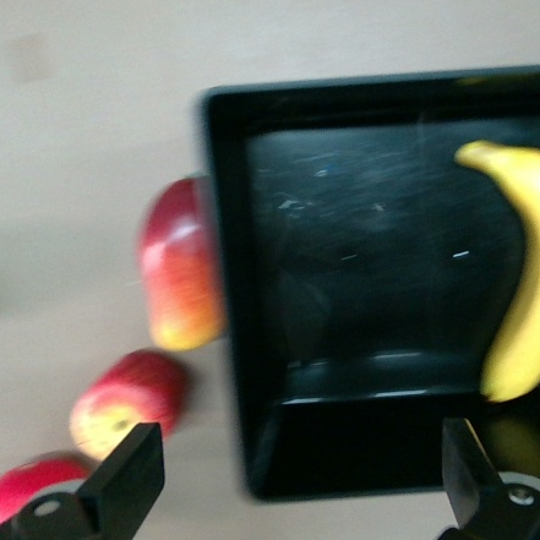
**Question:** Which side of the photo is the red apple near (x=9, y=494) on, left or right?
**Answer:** left

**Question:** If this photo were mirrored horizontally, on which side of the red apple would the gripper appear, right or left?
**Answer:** left

